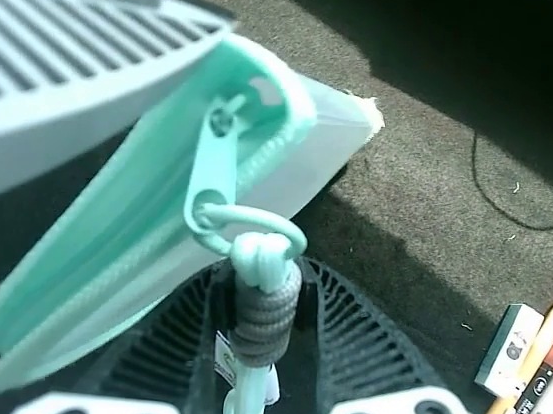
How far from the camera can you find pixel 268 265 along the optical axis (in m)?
0.12

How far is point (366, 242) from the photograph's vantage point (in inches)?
12.57

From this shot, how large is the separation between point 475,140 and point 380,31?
11.2cm

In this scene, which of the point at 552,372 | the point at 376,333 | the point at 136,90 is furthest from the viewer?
the point at 552,372

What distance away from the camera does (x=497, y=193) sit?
1.084ft

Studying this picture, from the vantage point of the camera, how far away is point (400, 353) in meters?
0.09

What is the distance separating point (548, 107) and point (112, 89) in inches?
14.46

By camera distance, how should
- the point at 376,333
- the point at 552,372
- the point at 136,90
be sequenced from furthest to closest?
1. the point at 552,372
2. the point at 376,333
3. the point at 136,90

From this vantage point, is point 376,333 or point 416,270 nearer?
point 376,333

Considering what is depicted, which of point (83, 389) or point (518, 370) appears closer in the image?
point (83, 389)

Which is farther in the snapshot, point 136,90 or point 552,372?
point 552,372

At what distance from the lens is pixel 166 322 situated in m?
0.10

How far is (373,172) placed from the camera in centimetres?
33.1

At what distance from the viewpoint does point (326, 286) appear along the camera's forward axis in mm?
121

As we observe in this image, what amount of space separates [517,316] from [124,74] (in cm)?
31.1

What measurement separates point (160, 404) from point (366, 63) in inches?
12.47

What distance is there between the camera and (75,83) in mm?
63

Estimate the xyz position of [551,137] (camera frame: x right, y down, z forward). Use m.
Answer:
(0.207, -0.052, 0.341)

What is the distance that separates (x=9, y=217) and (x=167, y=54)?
0.28m

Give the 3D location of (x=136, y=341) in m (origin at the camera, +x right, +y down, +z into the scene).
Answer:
(-0.029, 0.028, 0.097)

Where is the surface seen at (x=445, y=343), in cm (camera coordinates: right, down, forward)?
(11.3, 9.1, 30.6)

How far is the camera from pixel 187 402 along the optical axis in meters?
0.09

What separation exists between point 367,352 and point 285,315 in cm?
3.5
